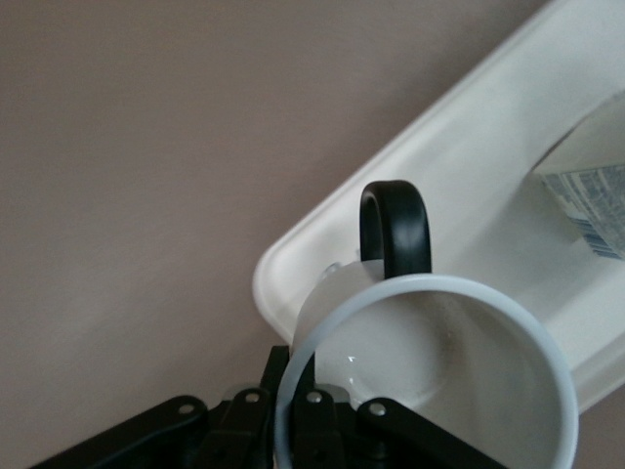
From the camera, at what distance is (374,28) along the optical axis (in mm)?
225

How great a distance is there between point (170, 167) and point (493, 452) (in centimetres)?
22.6

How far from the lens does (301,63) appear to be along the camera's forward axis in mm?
229

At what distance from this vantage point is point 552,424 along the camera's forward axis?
12.4cm

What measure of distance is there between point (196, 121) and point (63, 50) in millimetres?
89

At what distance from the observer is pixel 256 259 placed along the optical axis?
0.818ft

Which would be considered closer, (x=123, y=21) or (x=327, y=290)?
(x=327, y=290)

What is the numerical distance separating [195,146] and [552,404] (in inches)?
8.73

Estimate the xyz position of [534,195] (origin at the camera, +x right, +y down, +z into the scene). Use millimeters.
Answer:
(139, -27, 239)

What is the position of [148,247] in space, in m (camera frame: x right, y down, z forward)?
(-0.110, 0.006, 0.249)

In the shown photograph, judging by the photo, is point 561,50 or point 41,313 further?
point 41,313

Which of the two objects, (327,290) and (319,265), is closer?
(327,290)

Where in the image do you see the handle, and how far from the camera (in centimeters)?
[395, 227], 12.0 centimeters

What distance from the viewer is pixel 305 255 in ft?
0.81

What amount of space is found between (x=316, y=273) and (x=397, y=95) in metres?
0.12

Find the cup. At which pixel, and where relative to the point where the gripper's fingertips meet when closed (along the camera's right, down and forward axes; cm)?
(430, 380), offset (6.4, 0.4, 1.2)

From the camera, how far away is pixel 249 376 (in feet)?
0.86

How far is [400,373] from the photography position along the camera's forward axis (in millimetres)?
177

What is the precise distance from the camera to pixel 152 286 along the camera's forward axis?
25.3cm
